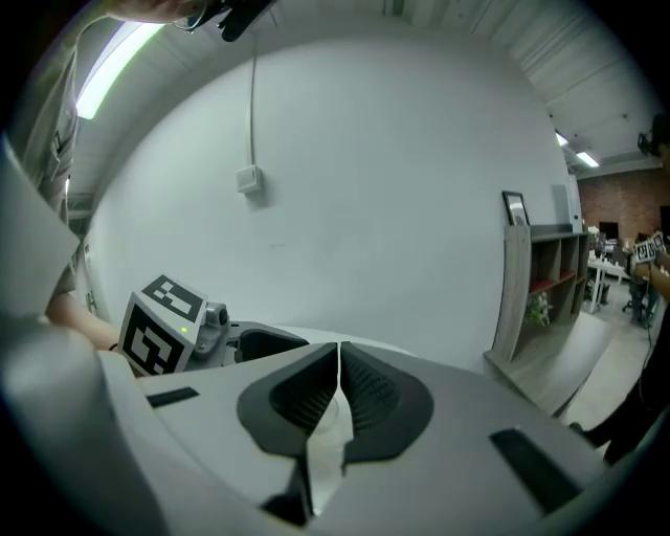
(1) what depth is the point at (x=332, y=159) at
Give it in cm.
Solution: Approximately 49.8 cm
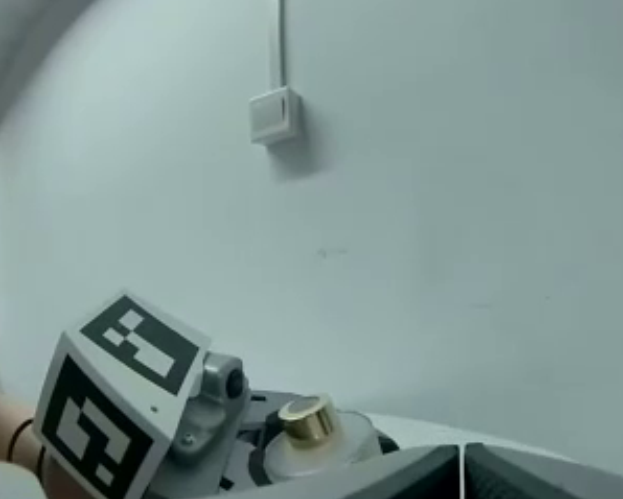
(2) what depth is the point at (x=233, y=406) at
Give it in cm.
Solution: Approximately 18.4 cm
